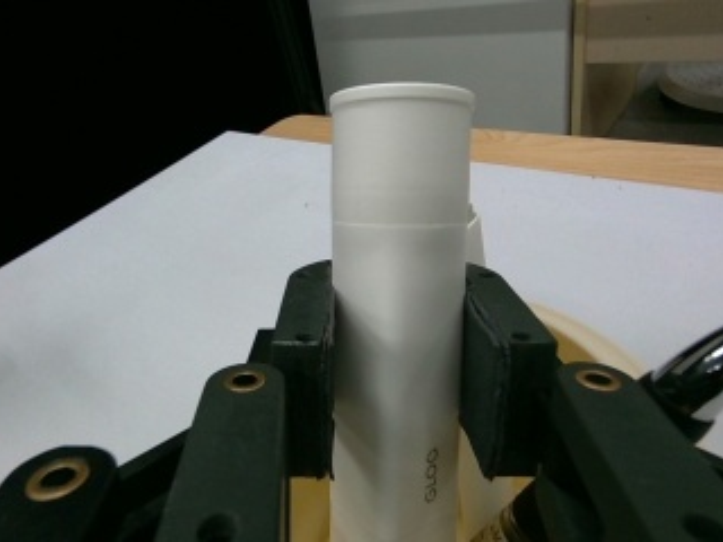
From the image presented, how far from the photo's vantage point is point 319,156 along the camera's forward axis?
0.449 m

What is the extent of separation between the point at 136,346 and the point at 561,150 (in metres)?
0.356

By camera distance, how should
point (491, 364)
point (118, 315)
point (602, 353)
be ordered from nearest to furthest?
point (491, 364)
point (602, 353)
point (118, 315)

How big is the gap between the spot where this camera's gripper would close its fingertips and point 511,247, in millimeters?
200

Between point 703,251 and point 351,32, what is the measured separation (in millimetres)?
1489

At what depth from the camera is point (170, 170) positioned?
0.510m

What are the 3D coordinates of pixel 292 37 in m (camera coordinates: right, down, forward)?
(-0.190, -0.641, 1.335)

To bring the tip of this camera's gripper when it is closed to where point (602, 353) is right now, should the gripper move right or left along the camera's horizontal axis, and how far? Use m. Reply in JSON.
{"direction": "right", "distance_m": 0.100}

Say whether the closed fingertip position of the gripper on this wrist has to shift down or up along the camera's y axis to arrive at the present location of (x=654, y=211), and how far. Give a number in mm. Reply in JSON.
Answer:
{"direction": "up", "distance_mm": 42}

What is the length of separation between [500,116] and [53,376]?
1.415m

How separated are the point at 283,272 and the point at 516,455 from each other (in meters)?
0.261

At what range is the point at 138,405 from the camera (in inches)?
10.22

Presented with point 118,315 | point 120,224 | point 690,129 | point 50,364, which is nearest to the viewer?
point 50,364

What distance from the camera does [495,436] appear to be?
7.7 centimetres

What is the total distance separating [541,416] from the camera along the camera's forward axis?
0.249ft

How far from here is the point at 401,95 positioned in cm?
7.8

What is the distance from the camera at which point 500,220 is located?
0.317 metres

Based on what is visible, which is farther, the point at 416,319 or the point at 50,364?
the point at 50,364

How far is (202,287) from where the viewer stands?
332 mm

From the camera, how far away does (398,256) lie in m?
0.081

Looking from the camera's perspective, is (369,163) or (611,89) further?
(611,89)

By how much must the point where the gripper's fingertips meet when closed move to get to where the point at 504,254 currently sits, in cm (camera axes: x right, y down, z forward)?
(7.8, -1.6, 17.7)

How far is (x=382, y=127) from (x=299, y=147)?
0.415 metres

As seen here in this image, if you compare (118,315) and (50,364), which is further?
(118,315)

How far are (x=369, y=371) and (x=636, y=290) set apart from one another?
0.211 m

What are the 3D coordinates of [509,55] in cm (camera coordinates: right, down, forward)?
(40.2, -58.9, 134.6)

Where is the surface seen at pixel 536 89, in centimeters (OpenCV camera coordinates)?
(48.3, -50.4, 136.9)
